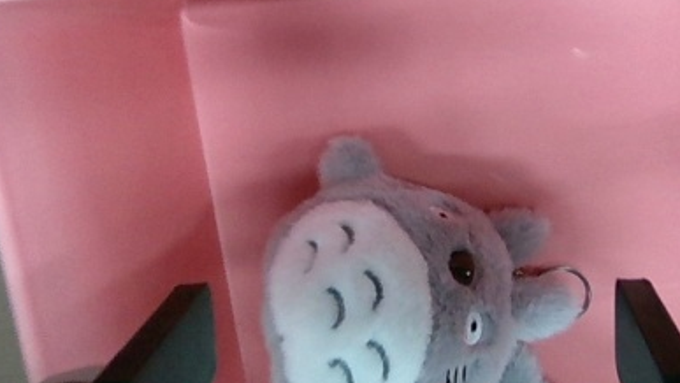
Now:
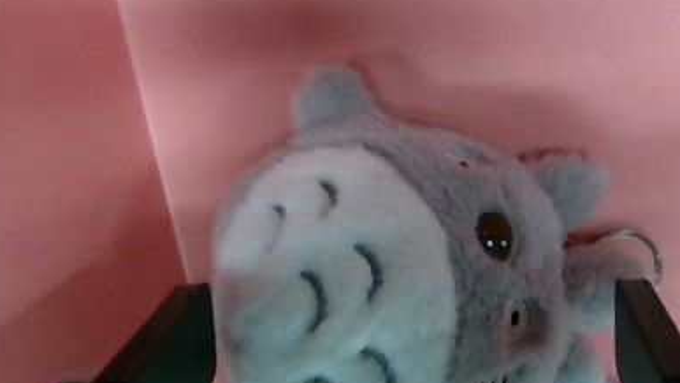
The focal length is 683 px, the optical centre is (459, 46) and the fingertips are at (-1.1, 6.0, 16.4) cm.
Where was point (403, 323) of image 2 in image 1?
[396, 325]
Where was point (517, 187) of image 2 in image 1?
[480, 233]
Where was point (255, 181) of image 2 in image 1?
[295, 222]
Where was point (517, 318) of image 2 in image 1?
[475, 327]
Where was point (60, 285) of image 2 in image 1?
[145, 272]
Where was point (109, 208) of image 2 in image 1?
[177, 221]
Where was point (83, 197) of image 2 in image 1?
[161, 213]
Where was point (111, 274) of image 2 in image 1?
[172, 265]
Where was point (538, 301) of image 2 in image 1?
[491, 315]
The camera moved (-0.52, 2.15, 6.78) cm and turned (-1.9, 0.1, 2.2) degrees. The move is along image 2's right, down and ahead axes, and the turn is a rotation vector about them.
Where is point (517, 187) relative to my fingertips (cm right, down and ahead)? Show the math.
Same point in image 1: (480, 233)
Lens distortion: small
With the camera's turn undone = (480, 233) rotated by (1.9, -0.1, -2.2) degrees = (485, 208)
Shift in x = 485 - 517 = -32 px
Pixels from centre = 485 - 459 = 26 px
Depth = (focal length * move right - pixels from centre * move ahead) / shift = (683 * (-0.52) - 26 * 6.78) / (-32) = (-355.16 - 176.28) / (-32) = -531.44 / (-32) = 16.6 cm
Right of the camera = (x - centre x) * depth / focal length = (517 - 459) * 16.6 / 683 = 1.4 cm
Down from the camera = (y - centre y) * depth / focal length = (187 - 46) * 16.6 / 683 = 3.4 cm
From the fingertips = (right, down, depth) - fingertips = (1.4, 3.4, 16.6) - (-1.1, 6.0, 16.4) = (2.5, -2.6, 0.2) cm
Between the fingers? no
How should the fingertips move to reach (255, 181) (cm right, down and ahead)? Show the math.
Same point in image 1: (295, 222)
Lens distortion: small
With the camera's turn undone = (295, 222) rotated by (1.9, -0.1, -2.2) degrees = (301, 204)
Shift in x = 301 - 255 = 46 px
Pixels from centre = 301 - 459 = -158 px
Depth = (focal length * move right - pixels from centre * move ahead) / shift = (683 * (-0.52) - (-158) * 6.78) / 46 = (-355.16 - (-1071.24)) / 46 = 716.08 / 46 = 15.6 cm
Right of the camera = (x - centre x) * depth / focal length = (255 - 459) * 15.6 / 683 = -4.7 cm
Down from the camera = (y - centre y) * depth / focal length = (181 - 46) * 15.6 / 683 = 3.1 cm
From the fingertips = (right, down, depth) - fingertips = (-4.7, 3.1, 15.6) - (-1.1, 6.0, 16.4) = (-3.6, -2.9, -0.8) cm
Between the fingers? no
